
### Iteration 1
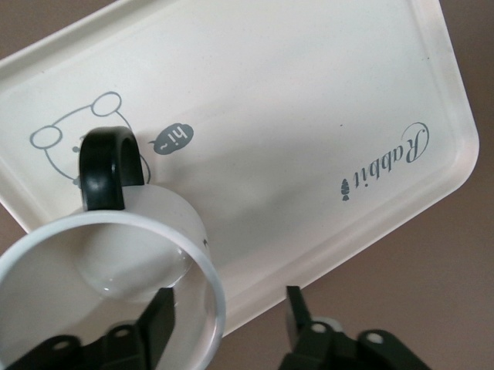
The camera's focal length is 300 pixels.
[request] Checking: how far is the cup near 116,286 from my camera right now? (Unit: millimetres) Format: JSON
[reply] {"value_mm": 203}
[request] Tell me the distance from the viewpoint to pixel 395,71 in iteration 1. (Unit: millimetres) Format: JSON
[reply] {"value_mm": 218}

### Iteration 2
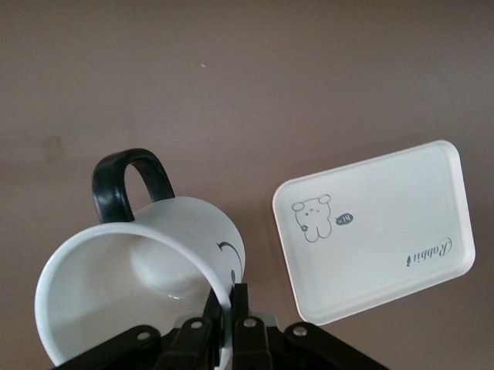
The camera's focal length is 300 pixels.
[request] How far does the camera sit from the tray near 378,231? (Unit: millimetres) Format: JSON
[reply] {"value_mm": 452}
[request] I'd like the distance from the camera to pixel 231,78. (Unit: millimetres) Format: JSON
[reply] {"value_mm": 401}
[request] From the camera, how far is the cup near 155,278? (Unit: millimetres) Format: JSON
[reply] {"value_mm": 215}

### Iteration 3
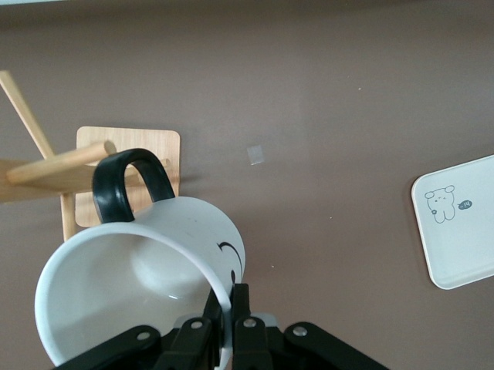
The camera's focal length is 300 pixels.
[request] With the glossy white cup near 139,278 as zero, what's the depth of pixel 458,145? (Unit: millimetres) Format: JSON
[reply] {"value_mm": 340}
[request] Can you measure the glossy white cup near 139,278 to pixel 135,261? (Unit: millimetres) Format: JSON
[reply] {"value_mm": 12}
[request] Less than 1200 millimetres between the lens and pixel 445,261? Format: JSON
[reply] {"value": true}
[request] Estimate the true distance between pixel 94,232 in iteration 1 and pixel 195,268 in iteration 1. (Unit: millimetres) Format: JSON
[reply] {"value_mm": 69}

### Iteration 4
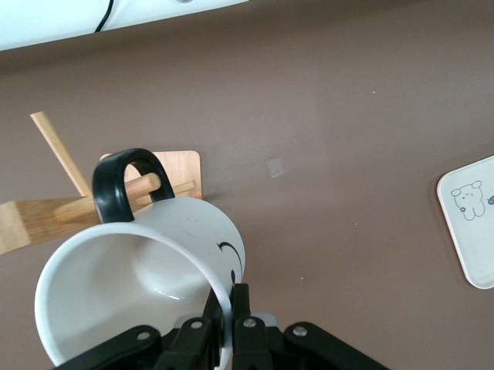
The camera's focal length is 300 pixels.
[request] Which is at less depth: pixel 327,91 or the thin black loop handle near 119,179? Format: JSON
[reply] {"value": "thin black loop handle near 119,179"}
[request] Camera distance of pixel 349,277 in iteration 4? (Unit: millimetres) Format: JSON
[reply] {"value_mm": 514}
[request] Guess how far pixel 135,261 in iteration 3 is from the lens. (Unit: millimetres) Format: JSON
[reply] {"value_mm": 203}
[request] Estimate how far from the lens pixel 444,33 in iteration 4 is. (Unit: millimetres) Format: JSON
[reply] {"value_mm": 527}
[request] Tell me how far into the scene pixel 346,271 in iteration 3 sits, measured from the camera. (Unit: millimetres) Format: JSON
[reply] {"value_mm": 531}
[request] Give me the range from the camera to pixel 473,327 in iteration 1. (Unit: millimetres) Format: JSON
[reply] {"value_mm": 284}
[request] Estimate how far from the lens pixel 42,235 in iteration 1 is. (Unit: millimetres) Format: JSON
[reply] {"value_mm": 110}
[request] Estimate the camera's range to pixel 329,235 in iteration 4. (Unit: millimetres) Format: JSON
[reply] {"value_mm": 512}
